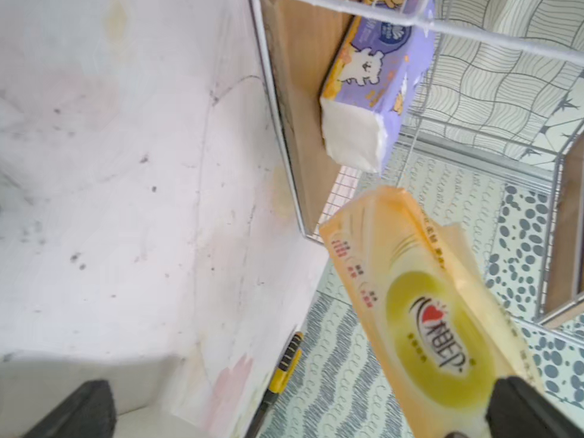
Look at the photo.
(1) With point (205, 215) as zero, what's the depth of point (461, 199)?
Solution: 539 millimetres
(2) What depth does the camera see point (537, 354) at?
Solution: 660 millimetres
(3) Distance from camera to point (86, 284): does it exceed 70 millimetres?
Solution: yes
(4) If you measured straight from point (30, 225) to point (244, 426) with a ruler, what would you get?
Solution: 439 millimetres
(5) What distance separates point (30, 225) from the camera?
Solution: 129 millimetres
(6) How far is point (457, 90) from me, looking through this camera?
Solution: 654 millimetres
(7) Tell me the distance from the viewpoint to point (244, 426).
Solution: 504 millimetres
